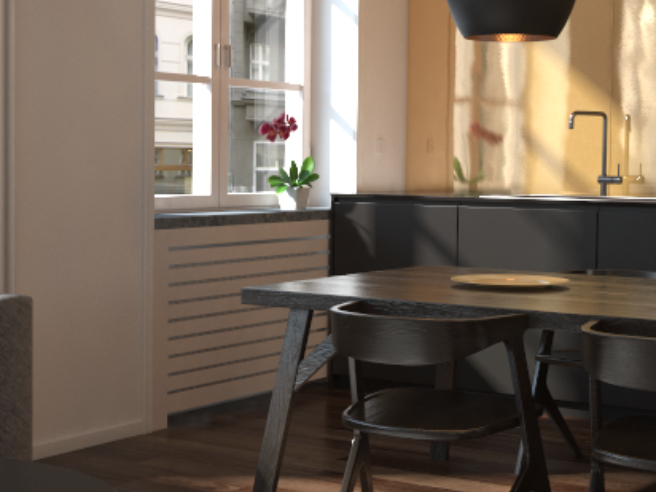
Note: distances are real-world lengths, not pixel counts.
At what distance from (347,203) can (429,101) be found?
2.79ft

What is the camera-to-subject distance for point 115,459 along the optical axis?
4879 millimetres

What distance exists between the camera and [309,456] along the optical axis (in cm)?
496

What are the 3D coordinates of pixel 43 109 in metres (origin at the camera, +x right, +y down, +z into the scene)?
(-0.97, -0.47, 4.82)

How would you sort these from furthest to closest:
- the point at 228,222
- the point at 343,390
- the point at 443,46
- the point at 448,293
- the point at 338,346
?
1. the point at 443,46
2. the point at 343,390
3. the point at 228,222
4. the point at 448,293
5. the point at 338,346

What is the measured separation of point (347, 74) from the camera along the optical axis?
6.49 metres

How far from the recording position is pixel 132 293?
5.25 meters

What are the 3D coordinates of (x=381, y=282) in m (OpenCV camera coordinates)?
(0.16, 0.11, 4.23)

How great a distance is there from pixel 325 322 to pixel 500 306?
2.78 metres

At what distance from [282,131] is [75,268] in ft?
4.60

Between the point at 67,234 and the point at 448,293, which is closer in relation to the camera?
the point at 448,293

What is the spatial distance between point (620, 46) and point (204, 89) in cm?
1050

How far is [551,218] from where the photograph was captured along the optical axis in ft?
18.8

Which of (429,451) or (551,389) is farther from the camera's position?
(551,389)

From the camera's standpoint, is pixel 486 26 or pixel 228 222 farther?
pixel 228 222

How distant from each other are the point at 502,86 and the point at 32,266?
2.68 m

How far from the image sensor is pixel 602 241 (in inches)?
221

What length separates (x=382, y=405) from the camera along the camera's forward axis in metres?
3.74

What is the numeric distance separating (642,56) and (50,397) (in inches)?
119

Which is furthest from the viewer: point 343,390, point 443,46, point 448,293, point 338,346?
point 443,46

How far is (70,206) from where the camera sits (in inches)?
195

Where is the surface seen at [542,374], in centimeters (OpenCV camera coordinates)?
(72, 44, 477)

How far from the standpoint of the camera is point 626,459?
3.17 m
